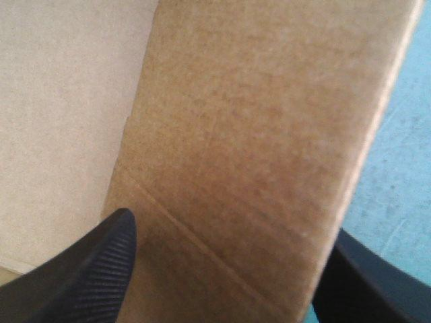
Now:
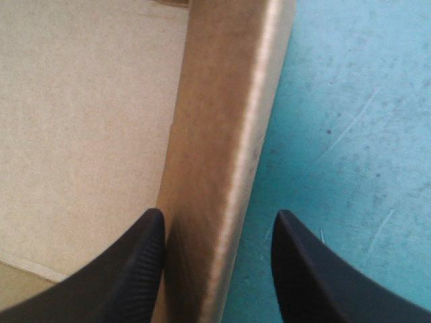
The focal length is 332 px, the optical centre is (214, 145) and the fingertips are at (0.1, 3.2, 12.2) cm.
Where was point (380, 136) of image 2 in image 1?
[396, 151]
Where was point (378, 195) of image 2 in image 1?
[391, 205]
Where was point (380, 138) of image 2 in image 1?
[396, 153]
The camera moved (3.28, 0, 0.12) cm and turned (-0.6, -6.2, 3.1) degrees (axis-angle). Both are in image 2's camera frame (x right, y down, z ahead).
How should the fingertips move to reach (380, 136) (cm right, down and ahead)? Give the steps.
In image 1: (396, 151)
Lens distortion: small
With the camera's turn undone = (396, 151) rotated by (0.6, 6.2, -3.1) degrees = (446, 136)
Disparity in x = 446 − 380 = 66 px
Pixels from centre = 446 − 214 = 232 px
Depth = (focal length × move right − pixels from centre × move ahead) / disparity = (332 × 3.28 − 232 × 0.12) / 66 = (1088.96 − 27.84) / 66 = 1061.12 / 66 = 16.1 cm
Right of the camera ≈ 7.9 cm
Down from the camera ≈ -0.5 cm
Offset = (right, down, depth) − fingertips = (7.9, -0.5, 16.1) − (0.1, 3.2, 12.2) = (7.8, -3.7, 3.9) cm
Between the fingers? no
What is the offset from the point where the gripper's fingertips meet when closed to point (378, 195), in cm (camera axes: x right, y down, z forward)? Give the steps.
In image 1: (391, 205)
Lens distortion: small
With the camera's turn undone = (391, 205) rotated by (0.6, 6.2, -3.1) degrees = (443, 194)
Disparity in x = 443 − 378 = 65 px
Pixels from centre = 443 − 214 = 229 px
Depth = (focal length × move right − pixels from centre × move ahead) / disparity = (332 × 3.28 − 229 × 0.12) / 65 = (1088.96 − 27.48) / 65 = 1061.48 / 65 = 16.3 cm
Right of the camera ≈ 7.9 cm
Down from the camera ≈ 2.4 cm
Offset = (right, down, depth) − fingertips = (7.9, 2.4, 16.3) − (0.1, 3.2, 12.2) = (7.8, -0.8, 4.1) cm
Between the fingers? no
